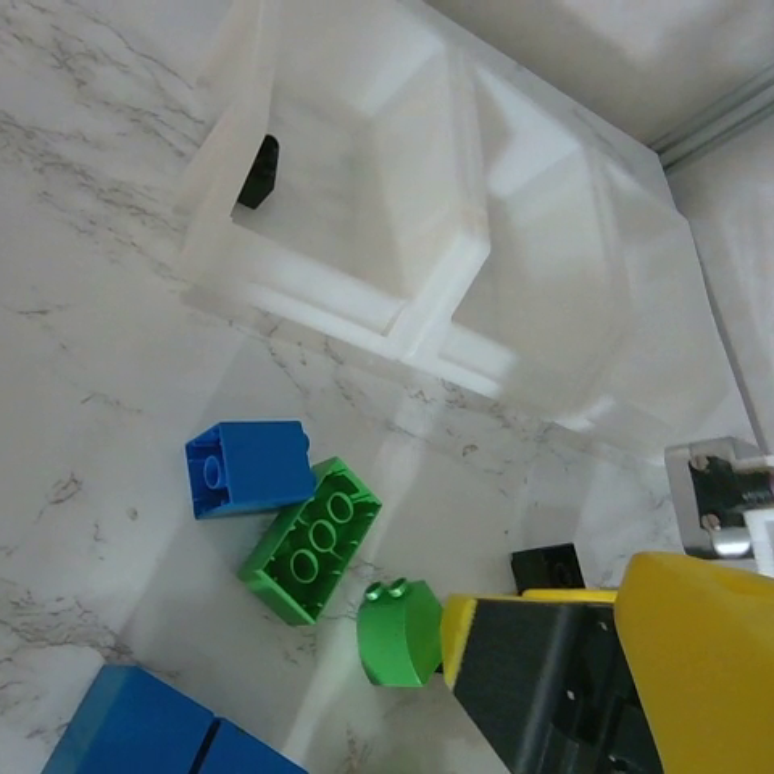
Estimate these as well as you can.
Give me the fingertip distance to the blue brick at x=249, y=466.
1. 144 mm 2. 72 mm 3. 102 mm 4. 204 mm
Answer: 1
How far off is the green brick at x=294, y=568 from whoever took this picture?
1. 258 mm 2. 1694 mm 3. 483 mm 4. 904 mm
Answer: 1
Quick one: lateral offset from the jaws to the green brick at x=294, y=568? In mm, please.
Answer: left: 3 mm
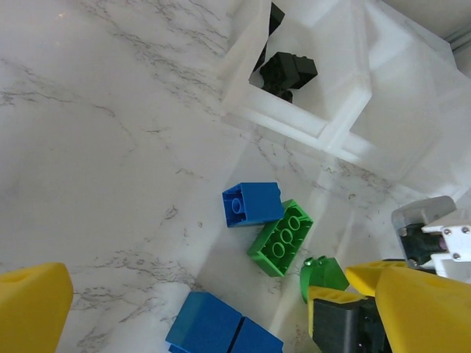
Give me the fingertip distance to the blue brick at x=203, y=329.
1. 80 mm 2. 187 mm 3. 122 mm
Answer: 3
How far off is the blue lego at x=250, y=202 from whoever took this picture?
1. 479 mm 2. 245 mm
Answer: 2
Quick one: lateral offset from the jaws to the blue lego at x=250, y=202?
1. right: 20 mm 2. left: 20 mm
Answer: 1
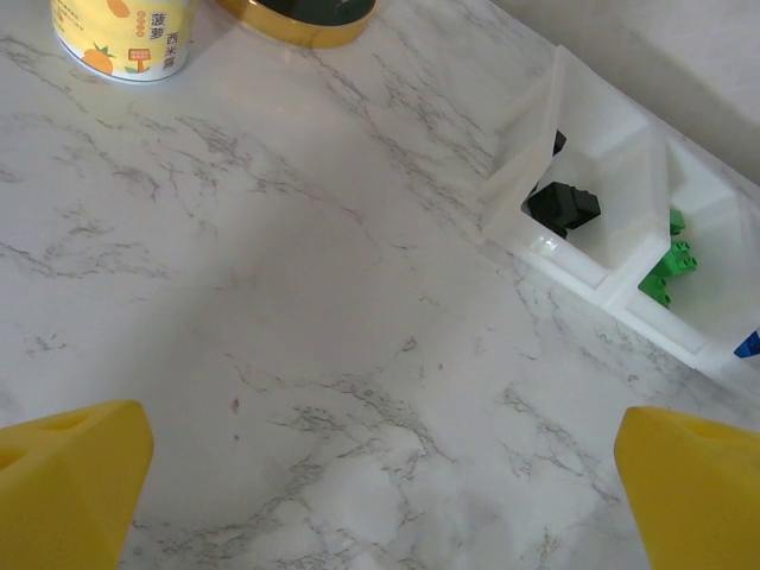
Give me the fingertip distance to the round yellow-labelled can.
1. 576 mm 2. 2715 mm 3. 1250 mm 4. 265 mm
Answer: 4
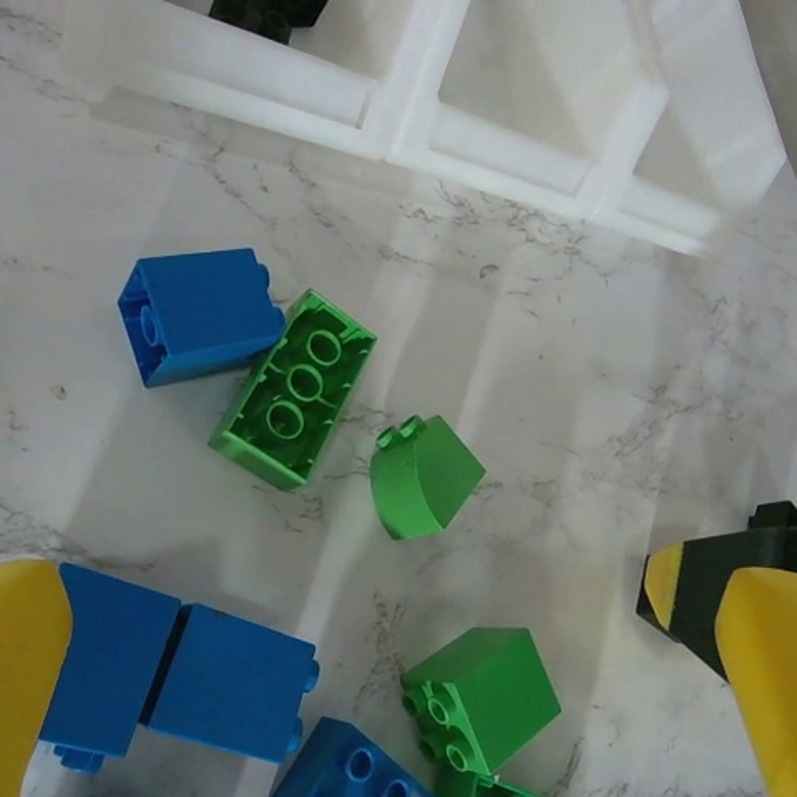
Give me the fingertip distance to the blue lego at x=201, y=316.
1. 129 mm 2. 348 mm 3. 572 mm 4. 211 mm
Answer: 1
